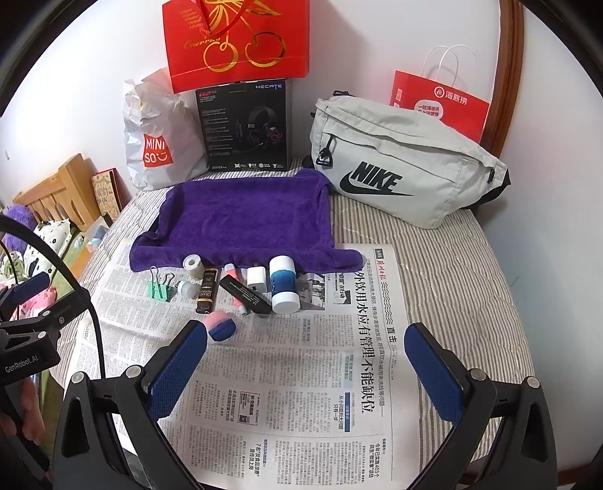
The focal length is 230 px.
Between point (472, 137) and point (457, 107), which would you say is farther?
point (472, 137)

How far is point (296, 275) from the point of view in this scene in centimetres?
31.9

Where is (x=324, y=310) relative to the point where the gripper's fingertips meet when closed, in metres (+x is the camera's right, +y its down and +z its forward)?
(0.024, 0.036, 0.178)

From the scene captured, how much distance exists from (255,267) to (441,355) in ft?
0.912

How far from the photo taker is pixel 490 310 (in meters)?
0.296

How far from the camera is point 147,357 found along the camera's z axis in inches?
9.37

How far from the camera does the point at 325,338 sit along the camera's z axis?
27.6 centimetres

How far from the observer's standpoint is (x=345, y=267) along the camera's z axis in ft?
1.116

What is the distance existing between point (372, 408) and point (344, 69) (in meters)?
0.646

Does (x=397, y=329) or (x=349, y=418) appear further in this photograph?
(x=397, y=329)

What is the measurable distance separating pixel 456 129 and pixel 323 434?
630 millimetres

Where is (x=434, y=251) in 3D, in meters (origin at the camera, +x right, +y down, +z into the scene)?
(0.234, -0.008, 0.378)

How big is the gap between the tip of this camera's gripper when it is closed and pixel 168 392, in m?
0.085

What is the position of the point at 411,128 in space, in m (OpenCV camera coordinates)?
(0.196, -0.238, 0.354)

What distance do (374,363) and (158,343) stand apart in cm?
28.5

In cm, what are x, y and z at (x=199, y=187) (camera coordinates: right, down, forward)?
(-23.8, -15.3, 46.0)

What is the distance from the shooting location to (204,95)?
15.32 inches

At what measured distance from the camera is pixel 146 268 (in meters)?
0.343

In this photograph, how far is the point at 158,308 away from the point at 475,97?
762mm

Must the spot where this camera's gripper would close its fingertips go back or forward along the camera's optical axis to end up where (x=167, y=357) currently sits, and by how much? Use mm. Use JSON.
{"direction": "back", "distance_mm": 57}

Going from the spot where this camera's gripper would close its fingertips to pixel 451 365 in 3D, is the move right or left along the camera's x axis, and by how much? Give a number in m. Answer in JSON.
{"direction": "right", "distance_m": 0.055}

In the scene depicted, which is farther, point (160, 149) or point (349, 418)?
point (160, 149)

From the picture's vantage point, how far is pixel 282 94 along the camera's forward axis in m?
0.398

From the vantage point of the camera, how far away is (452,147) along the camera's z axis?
30.4 cm

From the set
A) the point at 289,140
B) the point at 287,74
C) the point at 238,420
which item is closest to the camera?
the point at 238,420

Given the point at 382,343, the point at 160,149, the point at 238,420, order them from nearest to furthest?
the point at 238,420, the point at 382,343, the point at 160,149

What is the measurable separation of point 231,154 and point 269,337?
447 millimetres
